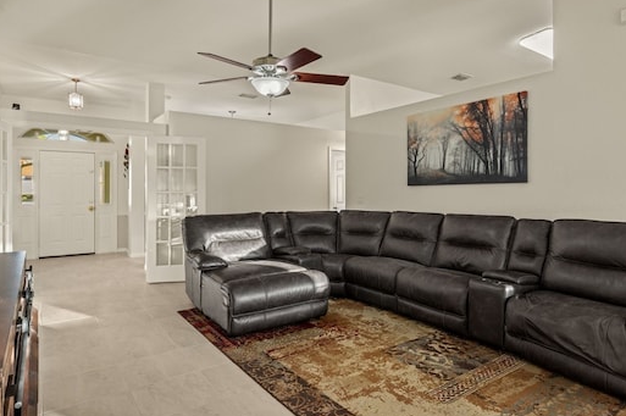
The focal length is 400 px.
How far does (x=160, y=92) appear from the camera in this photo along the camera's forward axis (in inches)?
246

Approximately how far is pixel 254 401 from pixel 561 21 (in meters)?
3.86

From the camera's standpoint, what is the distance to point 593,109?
320cm

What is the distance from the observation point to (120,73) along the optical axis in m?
5.63

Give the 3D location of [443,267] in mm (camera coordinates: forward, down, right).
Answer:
(3830, 572, 1258)

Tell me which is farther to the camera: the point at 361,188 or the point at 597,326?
the point at 361,188

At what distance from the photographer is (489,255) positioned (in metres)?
3.49

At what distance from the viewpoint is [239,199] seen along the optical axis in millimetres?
6932

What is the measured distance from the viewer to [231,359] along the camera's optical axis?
9.59ft

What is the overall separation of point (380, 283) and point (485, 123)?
6.31ft

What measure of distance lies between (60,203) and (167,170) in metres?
3.30

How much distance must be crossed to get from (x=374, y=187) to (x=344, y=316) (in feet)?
7.20

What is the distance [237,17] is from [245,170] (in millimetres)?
3291

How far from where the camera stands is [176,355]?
300cm

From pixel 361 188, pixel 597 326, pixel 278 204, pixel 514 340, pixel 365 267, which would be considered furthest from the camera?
pixel 278 204

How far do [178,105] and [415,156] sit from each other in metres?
5.07

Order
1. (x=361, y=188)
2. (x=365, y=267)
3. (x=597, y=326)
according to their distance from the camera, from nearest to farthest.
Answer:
(x=597, y=326), (x=365, y=267), (x=361, y=188)

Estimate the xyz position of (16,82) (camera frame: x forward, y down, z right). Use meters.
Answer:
(6.00, -1.89, -4.45)

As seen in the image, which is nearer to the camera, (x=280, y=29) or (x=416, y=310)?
(x=416, y=310)

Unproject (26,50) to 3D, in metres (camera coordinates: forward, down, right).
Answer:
(4.70, -1.86, -3.38)

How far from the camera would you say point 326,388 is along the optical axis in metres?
2.49

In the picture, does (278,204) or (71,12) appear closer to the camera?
(71,12)

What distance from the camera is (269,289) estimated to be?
336cm
